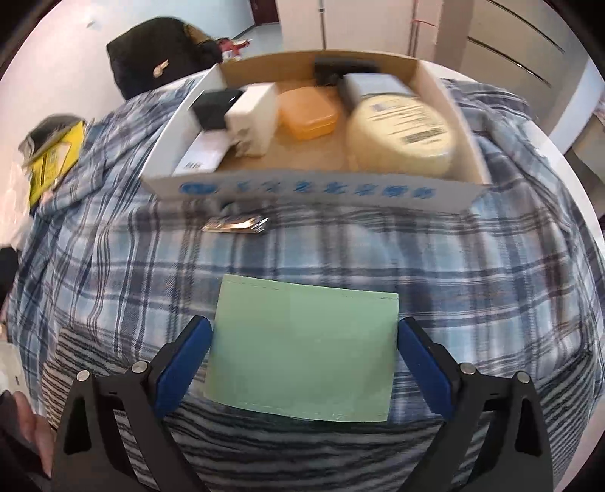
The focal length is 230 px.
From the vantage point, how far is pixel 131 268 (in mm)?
156

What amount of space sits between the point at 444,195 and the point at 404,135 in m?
0.045

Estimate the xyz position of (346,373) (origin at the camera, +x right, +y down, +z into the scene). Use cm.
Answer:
(2.1, 5.7, 9.8)

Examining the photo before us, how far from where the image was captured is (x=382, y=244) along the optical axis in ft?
0.453

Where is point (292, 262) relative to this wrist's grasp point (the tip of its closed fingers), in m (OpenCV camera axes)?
(-0.007, -0.031, 0.013)

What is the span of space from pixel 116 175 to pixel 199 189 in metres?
0.177

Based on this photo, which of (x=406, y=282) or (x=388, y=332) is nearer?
(x=388, y=332)

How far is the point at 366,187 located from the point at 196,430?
17.2 cm

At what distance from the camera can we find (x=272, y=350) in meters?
0.103

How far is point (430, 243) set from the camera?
0.137 m

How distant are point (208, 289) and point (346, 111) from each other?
7.52 inches

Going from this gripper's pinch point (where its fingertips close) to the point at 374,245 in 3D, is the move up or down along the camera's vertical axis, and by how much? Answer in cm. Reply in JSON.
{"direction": "up", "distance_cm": 4.1}

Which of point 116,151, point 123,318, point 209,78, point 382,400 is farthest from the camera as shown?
point 116,151

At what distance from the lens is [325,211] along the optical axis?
5.70 inches

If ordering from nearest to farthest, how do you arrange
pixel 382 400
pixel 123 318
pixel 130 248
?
1. pixel 382 400
2. pixel 123 318
3. pixel 130 248

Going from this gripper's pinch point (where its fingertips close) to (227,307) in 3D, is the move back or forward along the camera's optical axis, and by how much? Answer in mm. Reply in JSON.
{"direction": "back", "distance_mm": 18}

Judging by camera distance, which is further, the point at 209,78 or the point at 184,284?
the point at 209,78

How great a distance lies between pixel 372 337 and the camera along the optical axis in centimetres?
10.4

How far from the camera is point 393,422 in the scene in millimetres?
100

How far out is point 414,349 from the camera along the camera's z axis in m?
0.085

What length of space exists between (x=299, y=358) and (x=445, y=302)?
0.095 m

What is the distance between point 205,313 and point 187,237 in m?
0.061

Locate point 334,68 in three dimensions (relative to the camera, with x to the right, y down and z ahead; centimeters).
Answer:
(3.3, -18.7, 18.0)

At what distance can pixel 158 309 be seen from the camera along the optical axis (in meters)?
0.138

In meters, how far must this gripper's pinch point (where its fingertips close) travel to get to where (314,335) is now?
0.025

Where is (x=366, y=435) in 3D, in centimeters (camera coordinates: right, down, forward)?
(3.5, 9.8, 9.3)
